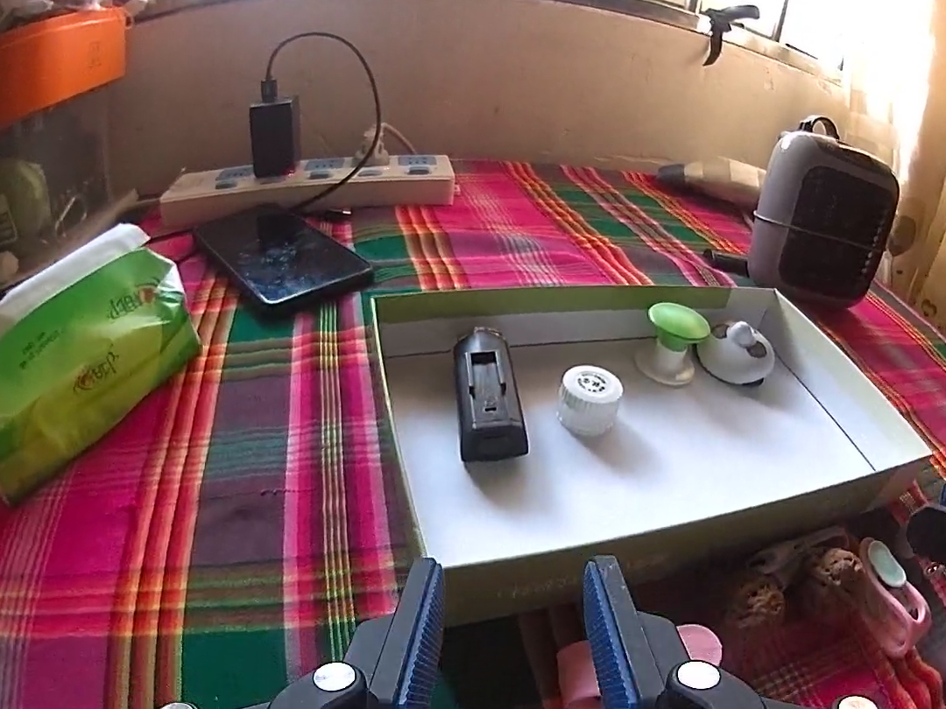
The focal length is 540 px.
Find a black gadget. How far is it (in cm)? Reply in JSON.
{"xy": [488, 397], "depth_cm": 21.4}
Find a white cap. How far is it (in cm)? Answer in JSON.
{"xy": [589, 397], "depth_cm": 22.4}
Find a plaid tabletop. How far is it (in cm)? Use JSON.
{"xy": [76, 542], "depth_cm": 15.9}
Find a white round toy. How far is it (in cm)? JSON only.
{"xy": [737, 358], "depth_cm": 27.1}
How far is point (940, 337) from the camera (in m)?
0.40
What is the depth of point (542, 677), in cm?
15.6
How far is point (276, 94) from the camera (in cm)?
35.2
